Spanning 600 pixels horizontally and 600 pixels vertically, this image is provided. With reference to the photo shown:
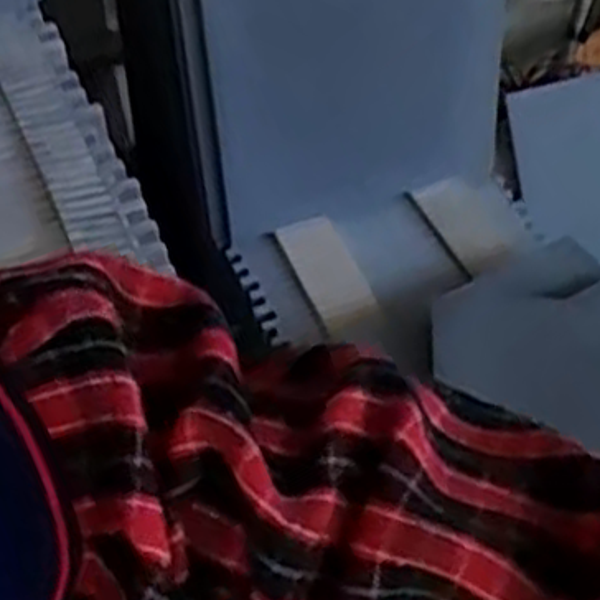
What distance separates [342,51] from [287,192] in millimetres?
155

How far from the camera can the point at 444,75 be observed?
1.081m

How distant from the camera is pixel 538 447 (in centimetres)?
26.5

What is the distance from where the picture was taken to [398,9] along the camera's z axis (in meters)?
1.027

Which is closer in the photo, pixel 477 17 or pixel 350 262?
pixel 477 17

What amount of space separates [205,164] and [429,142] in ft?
0.752

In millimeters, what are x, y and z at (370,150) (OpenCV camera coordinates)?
(71, -149, 1122)

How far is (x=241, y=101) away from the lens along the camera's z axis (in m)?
1.032

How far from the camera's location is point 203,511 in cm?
24.5

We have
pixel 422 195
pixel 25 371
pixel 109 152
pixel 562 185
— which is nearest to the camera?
pixel 25 371

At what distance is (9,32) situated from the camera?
0.839m

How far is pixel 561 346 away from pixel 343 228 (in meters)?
0.280

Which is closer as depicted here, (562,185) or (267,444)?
(267,444)

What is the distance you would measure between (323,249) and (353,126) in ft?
0.458

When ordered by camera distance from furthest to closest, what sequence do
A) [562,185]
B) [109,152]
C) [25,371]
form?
[562,185] → [109,152] → [25,371]

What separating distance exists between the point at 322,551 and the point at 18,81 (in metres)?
0.620

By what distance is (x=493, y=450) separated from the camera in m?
0.266

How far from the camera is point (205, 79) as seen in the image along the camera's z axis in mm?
1015

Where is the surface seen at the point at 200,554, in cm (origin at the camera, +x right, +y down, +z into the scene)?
(-2.2, 5.6, 24.7)

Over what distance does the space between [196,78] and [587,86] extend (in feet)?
2.737

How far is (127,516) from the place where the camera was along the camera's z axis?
0.227 metres

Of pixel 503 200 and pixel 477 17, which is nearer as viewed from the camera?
pixel 477 17

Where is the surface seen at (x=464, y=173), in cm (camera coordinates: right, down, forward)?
(17.5, -13.4, 118.8)
